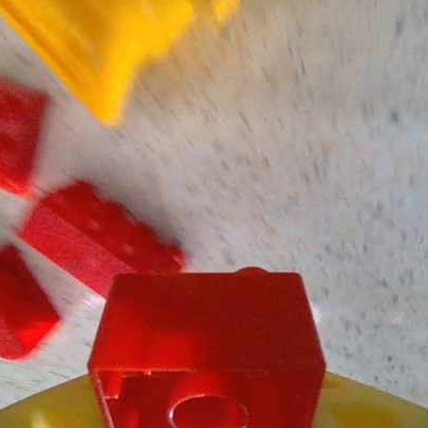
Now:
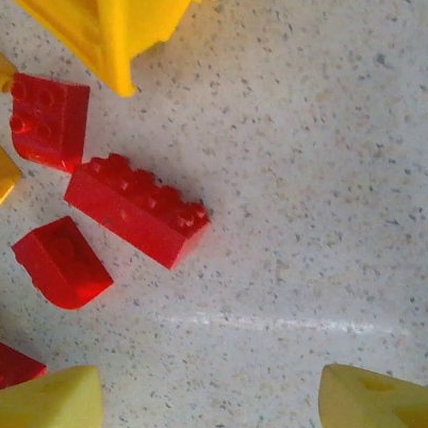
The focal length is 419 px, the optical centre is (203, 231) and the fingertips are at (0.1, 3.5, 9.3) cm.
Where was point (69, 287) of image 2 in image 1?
[7, 328]
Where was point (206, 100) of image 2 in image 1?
[195, 132]
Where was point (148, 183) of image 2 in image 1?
[120, 219]
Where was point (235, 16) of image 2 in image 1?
[242, 44]
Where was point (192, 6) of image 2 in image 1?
[193, 23]
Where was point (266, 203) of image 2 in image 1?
[252, 251]
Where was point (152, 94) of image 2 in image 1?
[131, 115]
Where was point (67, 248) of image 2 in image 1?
[8, 285]
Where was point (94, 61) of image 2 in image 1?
[75, 79]
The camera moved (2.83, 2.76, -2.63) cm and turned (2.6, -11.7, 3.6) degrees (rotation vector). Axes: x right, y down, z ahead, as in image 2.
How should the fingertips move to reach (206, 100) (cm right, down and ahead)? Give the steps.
Match in image 1: (195, 132)
Lens distortion: small
Without the rotation = (195, 132) rotated by (-2.6, 11.7, -3.6) degrees = (275, 149)
Parallax in x = 275 − 206 = 69 px
Pixels from centre = 275 − 203 = 72 px
Depth = (focal length × move right − pixels from centre × move ahead) ÷ parallax = (419 × 2.83 − 72 × (-2.63)) ÷ 69 = (1185.77 − (-189.36)) ÷ 69 = 1375.13 ÷ 69 = 19.9 cm
Right of the camera = (x − centre x) × depth ÷ focal length = (206 − 203) × 19.9 ÷ 419 = 0.1 cm
Down from the camera = (y − centre y) × depth ÷ focal length = (100 − 231) × 19.9 ÷ 419 = -6.2 cm
From the fingertips = (right, down, depth) − fingertips = (0.1, -6.2, 19.9) − (0.1, 3.5, 9.3) = (0.0, -9.7, 10.6) cm
Between the fingers? no
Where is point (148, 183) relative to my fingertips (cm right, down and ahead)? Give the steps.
Match in image 1: (120, 219)
Lens distortion: small
Without the rotation = (120, 219) rotated by (-2.6, 11.7, -3.6) degrees = (207, 241)
Parallax in x = 207 − 148 = 59 px
Pixels from centre = 207 − 203 = 4 px
Depth = (focal length × move right − pixels from centre × move ahead) ÷ parallax = (419 × 2.83 − 4 × (-2.63)) ÷ 59 = (1185.77 − (-10.52)) ÷ 59 = 1196.29 ÷ 59 = 20.3 cm
Right of the camera = (x − centre x) × depth ÷ focal length = (148 − 203) × 20.3 ÷ 419 = -2.7 cm
Down from the camera = (y − centre y) × depth ÷ focal length = (183 − 231) × 20.3 ÷ 419 = -2.3 cm
From the fingertips = (right, down, depth) − fingertips = (-2.7, -2.3, 20.3) − (0.1, 3.5, 9.3) = (-2.8, -5.8, 11.0) cm
Between the fingers? no
